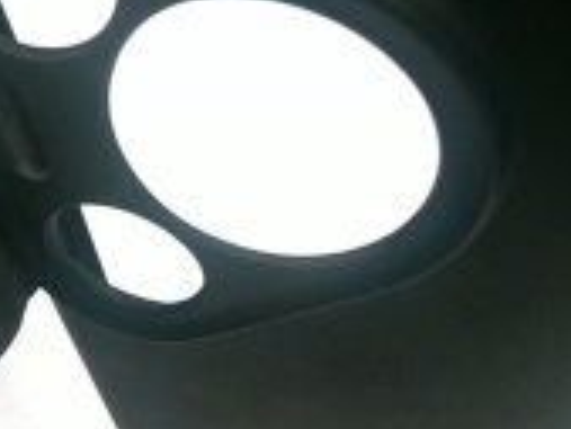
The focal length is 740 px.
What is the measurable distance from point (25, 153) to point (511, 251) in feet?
0.167

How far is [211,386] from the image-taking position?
9.5 centimetres

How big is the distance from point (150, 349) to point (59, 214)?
0.84 inches

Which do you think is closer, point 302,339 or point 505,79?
point 505,79

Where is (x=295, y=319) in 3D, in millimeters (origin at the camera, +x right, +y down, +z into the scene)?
(1, 12, 85)

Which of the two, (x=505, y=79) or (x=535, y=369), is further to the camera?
(x=535, y=369)

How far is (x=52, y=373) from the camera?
0.267 meters

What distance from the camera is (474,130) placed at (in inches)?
2.54

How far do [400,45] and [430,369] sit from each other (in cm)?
4.3

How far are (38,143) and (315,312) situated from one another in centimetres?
3.5

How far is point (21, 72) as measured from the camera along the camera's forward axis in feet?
0.229

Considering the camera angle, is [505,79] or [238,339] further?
[238,339]

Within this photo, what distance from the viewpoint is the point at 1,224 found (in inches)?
3.26

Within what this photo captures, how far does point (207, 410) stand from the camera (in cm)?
9.8

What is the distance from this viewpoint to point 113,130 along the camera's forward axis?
0.073 metres

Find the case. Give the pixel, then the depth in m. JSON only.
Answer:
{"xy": [569, 99], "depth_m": 0.062}

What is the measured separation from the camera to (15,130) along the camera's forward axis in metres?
0.074

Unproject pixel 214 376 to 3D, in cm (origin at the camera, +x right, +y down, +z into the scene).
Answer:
(-0.9, 2.0, 9.3)
